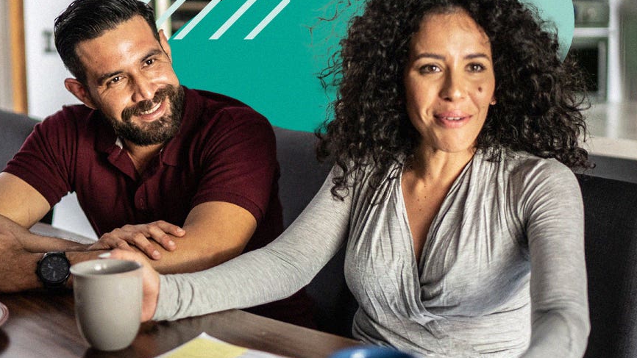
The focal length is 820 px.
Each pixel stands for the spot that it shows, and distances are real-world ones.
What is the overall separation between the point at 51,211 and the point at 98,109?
1.31 ft

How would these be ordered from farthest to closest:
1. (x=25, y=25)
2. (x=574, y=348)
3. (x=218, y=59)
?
(x=25, y=25)
(x=218, y=59)
(x=574, y=348)

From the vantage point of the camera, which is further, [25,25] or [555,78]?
[25,25]

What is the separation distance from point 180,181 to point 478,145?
0.65 metres

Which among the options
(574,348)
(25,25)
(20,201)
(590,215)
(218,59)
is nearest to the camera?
(574,348)

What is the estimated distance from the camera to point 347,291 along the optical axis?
70.9 inches

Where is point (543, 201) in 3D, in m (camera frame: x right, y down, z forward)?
(0.36, 0.04, 1.32)

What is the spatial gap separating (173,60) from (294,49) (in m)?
0.62

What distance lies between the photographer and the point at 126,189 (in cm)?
182

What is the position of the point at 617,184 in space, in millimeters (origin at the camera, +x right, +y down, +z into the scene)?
(507, 10, 1397)

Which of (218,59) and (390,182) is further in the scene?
(218,59)

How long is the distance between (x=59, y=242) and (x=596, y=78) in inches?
136

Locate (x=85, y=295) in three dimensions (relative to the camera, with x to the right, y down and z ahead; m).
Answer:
(-0.30, 0.15, 1.05)

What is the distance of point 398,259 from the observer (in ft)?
4.80

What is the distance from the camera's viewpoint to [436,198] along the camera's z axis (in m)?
1.51

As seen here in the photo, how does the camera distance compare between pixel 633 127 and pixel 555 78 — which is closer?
pixel 555 78

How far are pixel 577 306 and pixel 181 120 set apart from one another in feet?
3.30

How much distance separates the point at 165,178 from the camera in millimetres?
1774

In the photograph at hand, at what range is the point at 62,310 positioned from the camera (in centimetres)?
128

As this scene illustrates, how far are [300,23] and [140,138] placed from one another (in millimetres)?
1490

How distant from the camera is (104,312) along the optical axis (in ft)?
3.40

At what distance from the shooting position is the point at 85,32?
174 cm

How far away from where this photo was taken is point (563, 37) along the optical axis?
193 cm
